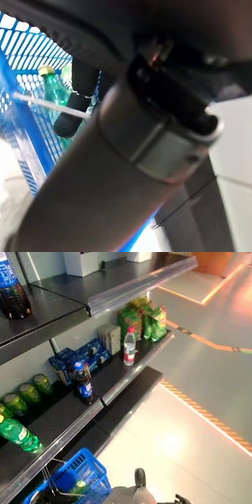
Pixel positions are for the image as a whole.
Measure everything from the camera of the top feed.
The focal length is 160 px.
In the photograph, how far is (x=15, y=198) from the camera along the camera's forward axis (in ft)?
1.485

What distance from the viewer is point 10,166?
0.452 meters

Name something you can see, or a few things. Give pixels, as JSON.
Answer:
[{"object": "green drink bottle", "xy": [53, 90]}]

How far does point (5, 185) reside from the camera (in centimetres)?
44.9

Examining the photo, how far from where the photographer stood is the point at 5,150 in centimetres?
44.9

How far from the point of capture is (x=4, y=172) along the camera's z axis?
449 mm
